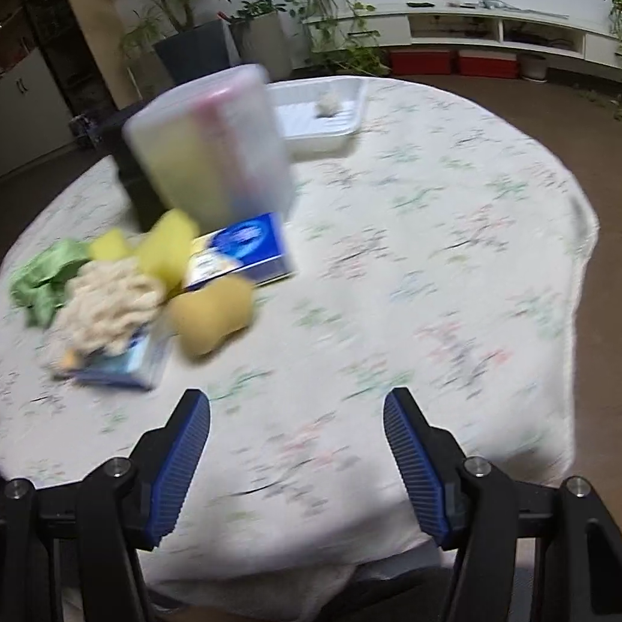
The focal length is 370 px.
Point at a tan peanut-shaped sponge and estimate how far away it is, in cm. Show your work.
Pixel: (205, 315)
Opposite edges: (175, 332), (252, 297)
Span in the image = sqrt((252 - 175)^2 + (332 - 297)^2) = 85 px
Real span ≈ 5.1 cm
Distance from the camera = focal length * real span / span in the image = 370 * 5.1 / 85 = 22.2 cm
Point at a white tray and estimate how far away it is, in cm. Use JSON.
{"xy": [309, 136], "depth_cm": 33.5}
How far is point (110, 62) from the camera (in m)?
1.874
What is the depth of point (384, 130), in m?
0.369
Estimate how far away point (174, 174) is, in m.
0.258
